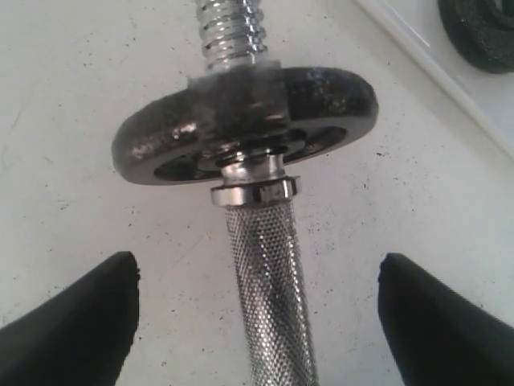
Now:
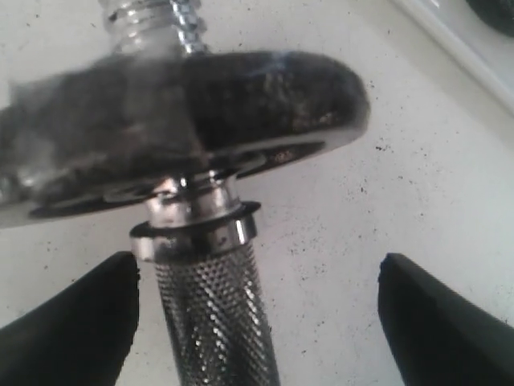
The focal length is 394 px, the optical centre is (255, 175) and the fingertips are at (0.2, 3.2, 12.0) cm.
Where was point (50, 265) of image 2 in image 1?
[132, 224]
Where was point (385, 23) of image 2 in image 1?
[386, 57]
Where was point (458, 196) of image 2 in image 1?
[443, 197]
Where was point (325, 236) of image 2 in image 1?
[335, 220]
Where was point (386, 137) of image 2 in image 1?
[385, 146]
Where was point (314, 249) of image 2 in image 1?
[326, 230]
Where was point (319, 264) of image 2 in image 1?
[329, 243]
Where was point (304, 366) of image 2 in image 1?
[316, 324]
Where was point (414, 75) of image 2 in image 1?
[409, 99]
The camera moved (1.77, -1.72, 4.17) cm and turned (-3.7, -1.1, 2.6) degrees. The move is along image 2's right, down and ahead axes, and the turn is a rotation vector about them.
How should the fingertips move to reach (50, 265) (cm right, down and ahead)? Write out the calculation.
Same point in image 1: (132, 224)
Lens distortion: small
Without the rotation = (132, 224) rotated by (3.7, 1.1, -2.6) degrees = (143, 203)
Disparity in x = 143 - 50 = 93 px
Pixels from centre = 143 - 255 = -112 px
Depth = (focal length * move right - pixels from centre * move ahead) / disparity = (394 * 1.77 - (-112) * 4.17) / 93 = (697.38 - (-467.04)) / 93 = 1164.42 / 93 = 12.5 cm
Right of the camera = (x - centre x) * depth / focal length = (50 - 255) * 12.5 / 394 = -6.5 cm
Down from the camera = (y - centre y) * depth / focal length = (265 - 175) * 12.5 / 394 = 2.9 cm
Offset = (right, down, depth) - fingertips = (-6.5, 2.9, 12.5) - (0.2, 3.2, 12.0) = (-6.7, -0.3, 0.5) cm
Between the fingers? no
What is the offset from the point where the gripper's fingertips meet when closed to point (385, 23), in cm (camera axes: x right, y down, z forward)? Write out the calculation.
Same point in image 1: (386, 57)
Lens distortion: small
Without the rotation = (386, 57) rotated by (3.7, 1.1, -2.6) degrees = (391, 22)
Disparity in x = 391 - 385 = 6 px, too small to triangulate
Depth by eye ~ 18.1 cm
Right of the camera = (x - centre x) * depth / focal length = (385 - 255) * 18.1 / 394 = 6.0 cm
Down from the camera = (y - centre y) * depth / focal length = (23 - 175) * 18.1 / 394 = -7.0 cm
Offset = (right, down, depth) - fingertips = (6.0, -7.0, 18.1) - (0.2, 3.2, 12.0) = (5.8, -10.2, 6.1) cm
Between the fingers? no
